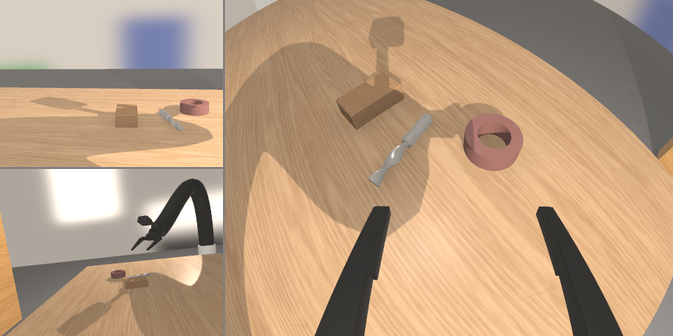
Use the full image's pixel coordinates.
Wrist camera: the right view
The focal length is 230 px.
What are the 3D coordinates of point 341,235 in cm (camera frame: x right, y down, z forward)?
(-9.1, 5.7, 17.4)

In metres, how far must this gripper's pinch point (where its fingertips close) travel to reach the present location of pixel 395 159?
0.119

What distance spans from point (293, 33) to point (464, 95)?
472 millimetres

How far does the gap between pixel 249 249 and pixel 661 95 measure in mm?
2531

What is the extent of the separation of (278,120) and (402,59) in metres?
0.196

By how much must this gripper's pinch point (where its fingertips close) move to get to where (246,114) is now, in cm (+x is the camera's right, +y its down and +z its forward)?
(-32.5, -10.2, 14.8)

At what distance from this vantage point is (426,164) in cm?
21.1

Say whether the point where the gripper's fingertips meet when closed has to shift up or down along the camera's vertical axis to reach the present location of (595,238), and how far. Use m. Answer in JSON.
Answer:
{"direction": "down", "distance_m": 0.046}

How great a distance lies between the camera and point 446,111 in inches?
9.70

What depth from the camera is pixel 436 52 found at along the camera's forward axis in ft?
1.020

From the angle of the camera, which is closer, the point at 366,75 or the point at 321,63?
the point at 366,75

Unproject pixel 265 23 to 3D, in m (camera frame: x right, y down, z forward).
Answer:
(-0.613, -0.482, 0.478)

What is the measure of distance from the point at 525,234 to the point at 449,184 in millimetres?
79

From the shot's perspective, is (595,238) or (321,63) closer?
(595,238)

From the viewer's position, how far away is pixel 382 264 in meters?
0.164

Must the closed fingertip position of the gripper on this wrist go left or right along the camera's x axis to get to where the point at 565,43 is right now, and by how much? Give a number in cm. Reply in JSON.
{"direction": "right", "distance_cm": 98.2}

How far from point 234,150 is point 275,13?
0.701 metres

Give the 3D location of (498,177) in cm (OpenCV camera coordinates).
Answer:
(4.5, 0.9, 20.6)

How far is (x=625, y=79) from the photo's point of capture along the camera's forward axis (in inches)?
54.11

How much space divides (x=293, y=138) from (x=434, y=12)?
36.7cm

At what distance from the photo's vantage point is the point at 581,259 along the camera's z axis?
75 mm

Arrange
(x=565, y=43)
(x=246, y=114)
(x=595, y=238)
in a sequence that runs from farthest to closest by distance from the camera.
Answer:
1. (x=565, y=43)
2. (x=246, y=114)
3. (x=595, y=238)

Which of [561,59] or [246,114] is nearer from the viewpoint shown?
[246,114]

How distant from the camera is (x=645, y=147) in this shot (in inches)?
9.18

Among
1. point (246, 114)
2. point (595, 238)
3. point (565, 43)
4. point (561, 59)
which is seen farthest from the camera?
point (565, 43)

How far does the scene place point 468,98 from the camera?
10.15 inches

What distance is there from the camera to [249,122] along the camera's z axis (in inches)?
9.51
